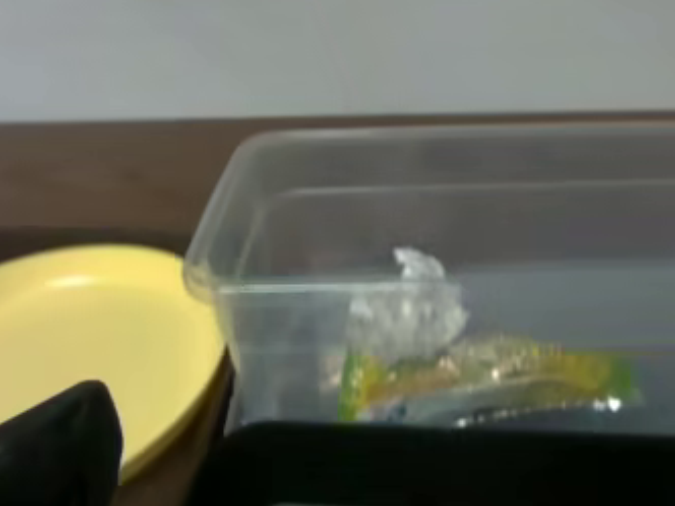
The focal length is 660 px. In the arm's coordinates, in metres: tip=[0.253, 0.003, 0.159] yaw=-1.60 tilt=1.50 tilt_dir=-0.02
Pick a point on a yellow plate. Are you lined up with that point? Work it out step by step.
Yellow plate: at (76, 313)
Going straight down, the gripper lands: below the picture
Offset right in the picture ≈ -0.207 m
Offset up in the picture ≈ 0.225 m
Picture right, in the arm's axes = (cos(yaw), sin(yaw)) = (cos(-1.60), sin(-1.60)) = (-0.029, -1.000)
Picture up, in the arm's axes = (-sin(yaw), cos(yaw)) = (1.000, -0.029)
Move = offset right × picture right + offset up × picture up = -0.207 × (-0.029, -1.000) + 0.225 × (1.000, -0.029) = (0.231, 0.200) m
New position = tip + move = (0.253, 0.003) + (0.231, 0.200) = (0.484, 0.203) m
Distance to move = √(0.231² + 0.200²) = 0.306 m
Lined up (within 0.02 m)? 0.306 ≥ 0.02, so no
